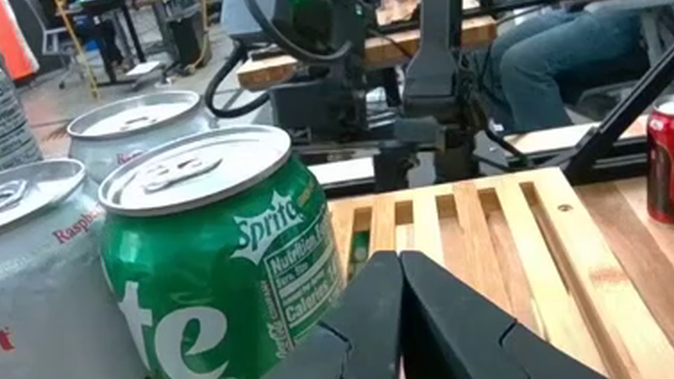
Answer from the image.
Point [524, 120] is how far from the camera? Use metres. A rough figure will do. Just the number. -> 1.71
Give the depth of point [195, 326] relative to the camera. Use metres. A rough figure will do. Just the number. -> 0.15
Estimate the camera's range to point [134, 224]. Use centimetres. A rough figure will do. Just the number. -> 15
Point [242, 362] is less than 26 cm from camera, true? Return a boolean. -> True
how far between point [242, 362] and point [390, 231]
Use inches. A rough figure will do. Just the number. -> 8
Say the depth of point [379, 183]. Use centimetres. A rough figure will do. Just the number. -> 47
